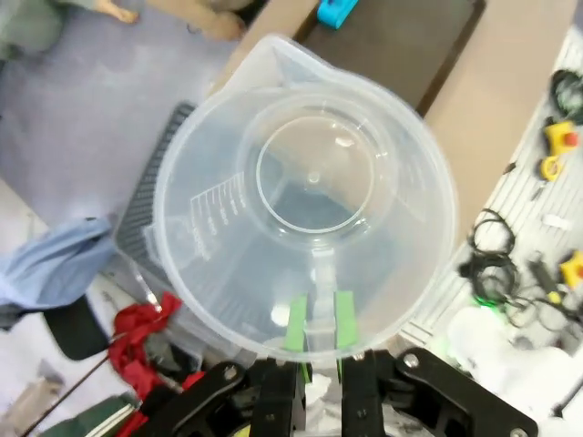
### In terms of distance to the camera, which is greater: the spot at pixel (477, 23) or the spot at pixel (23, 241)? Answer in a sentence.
The farther one is the spot at pixel (23, 241).

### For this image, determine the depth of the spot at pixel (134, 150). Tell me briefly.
5.3 feet.

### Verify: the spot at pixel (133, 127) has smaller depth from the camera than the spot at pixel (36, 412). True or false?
True

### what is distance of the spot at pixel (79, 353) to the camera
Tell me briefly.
Close to 4.6 feet.

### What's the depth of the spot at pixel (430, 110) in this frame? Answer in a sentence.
The depth is 1.9 feet.

